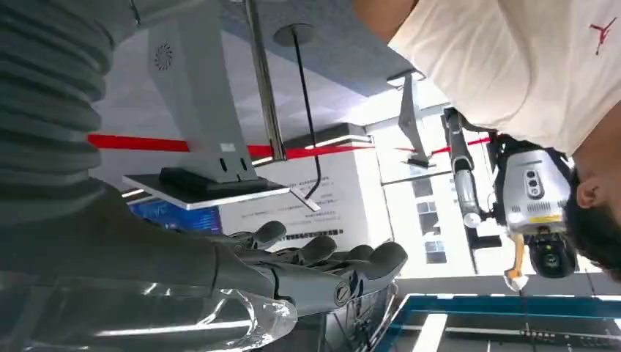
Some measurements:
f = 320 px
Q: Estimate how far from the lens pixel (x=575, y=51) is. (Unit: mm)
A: ~509 mm
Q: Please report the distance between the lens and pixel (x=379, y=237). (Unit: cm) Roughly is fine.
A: ~585 cm
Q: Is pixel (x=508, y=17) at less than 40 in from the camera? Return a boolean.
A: true
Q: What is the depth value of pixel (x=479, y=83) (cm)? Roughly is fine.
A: ~53 cm
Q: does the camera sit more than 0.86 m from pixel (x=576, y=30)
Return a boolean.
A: false
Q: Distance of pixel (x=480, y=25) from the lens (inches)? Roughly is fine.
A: ~19 in
